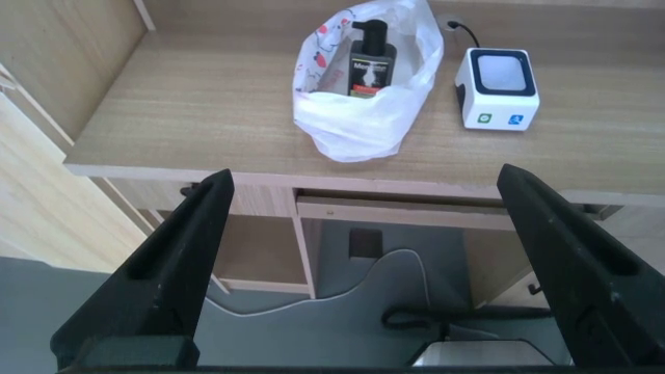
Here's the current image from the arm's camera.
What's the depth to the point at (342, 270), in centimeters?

111.9 cm

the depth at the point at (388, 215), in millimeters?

565 mm

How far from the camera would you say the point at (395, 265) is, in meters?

1.125 m

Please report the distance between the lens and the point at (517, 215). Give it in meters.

0.115 m

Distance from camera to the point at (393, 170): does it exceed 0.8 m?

no

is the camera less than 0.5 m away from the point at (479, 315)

no

